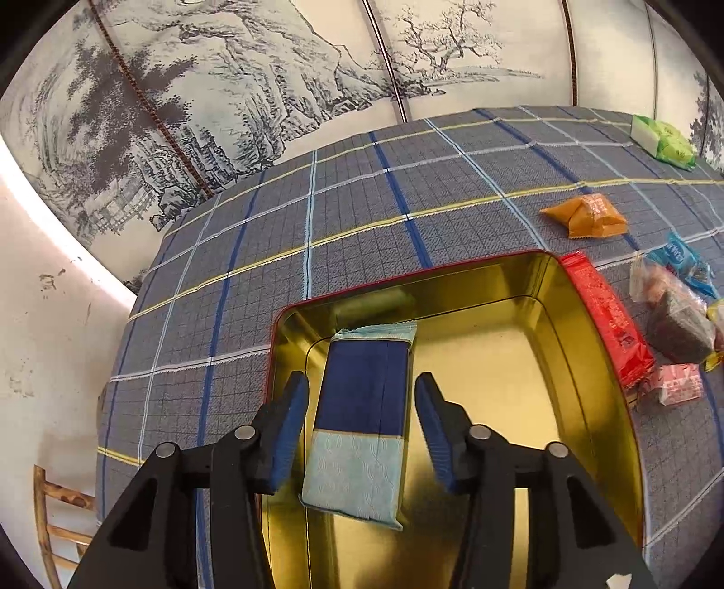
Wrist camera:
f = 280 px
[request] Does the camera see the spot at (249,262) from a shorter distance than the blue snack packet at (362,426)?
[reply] No
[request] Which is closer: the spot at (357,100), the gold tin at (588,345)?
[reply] gold tin at (588,345)
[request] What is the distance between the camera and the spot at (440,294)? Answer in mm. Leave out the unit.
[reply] 167
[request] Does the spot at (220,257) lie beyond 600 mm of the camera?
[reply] No
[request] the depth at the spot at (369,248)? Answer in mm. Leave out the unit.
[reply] 249
